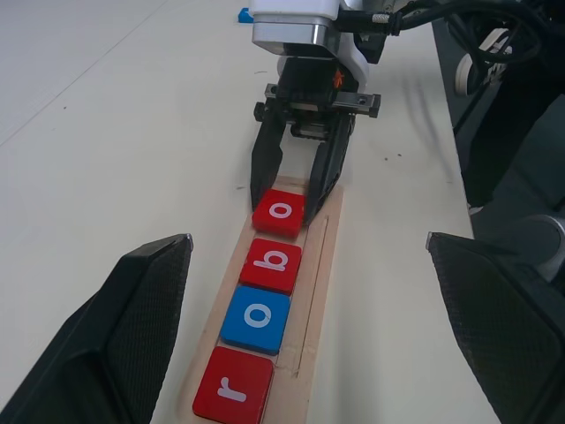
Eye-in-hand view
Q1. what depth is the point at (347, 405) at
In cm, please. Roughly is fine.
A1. around 16 cm

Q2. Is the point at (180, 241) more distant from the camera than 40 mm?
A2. yep

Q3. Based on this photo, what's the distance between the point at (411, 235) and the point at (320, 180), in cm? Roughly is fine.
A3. around 7 cm

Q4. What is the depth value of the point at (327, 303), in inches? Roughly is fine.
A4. around 8 in

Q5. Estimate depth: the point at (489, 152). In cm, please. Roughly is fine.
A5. around 103 cm

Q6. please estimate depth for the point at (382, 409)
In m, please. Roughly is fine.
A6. around 0.16 m

